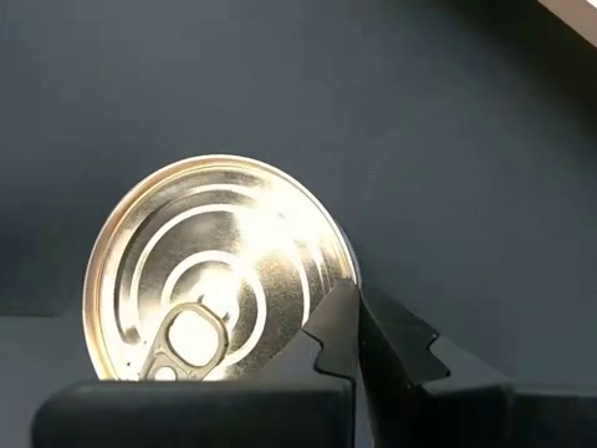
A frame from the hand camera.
Q1. Please report the distance between the lens and point (379, 200).
Options: 50.3 inches | 25.0 inches | 6.2 inches | 12.4 inches
A1. 6.2 inches

Q2. Give me the range from the camera to point (504, 309).
Options: 5.7 inches | 12.0 inches
A2. 5.7 inches

Q3. Point (520, 196) and point (47, 182): distance?
Options: 16.6 inches | 7.8 inches
A3. 7.8 inches

Q4. How far is point (504, 309) away from point (195, 128)?
Options: 5.6 inches | 3.2 inches
A4. 5.6 inches

Q5. Looking at this photo, what's the depth of point (47, 182)?
Options: 7.2 inches | 4.8 inches
A5. 7.2 inches

Q6. Could you work out the distance between point (379, 200) and point (467, 294)?
Options: 11.9 inches | 6.5 inches | 3.5 inches | 1.9 inches
A6. 1.9 inches

Q7. Which is closer: point (467, 294), point (195, 128)?
Options: point (467, 294) | point (195, 128)
A7. point (467, 294)

Q8. How far does the camera sit from point (520, 196)?
Options: 5.8 inches | 9.0 inches
A8. 5.8 inches

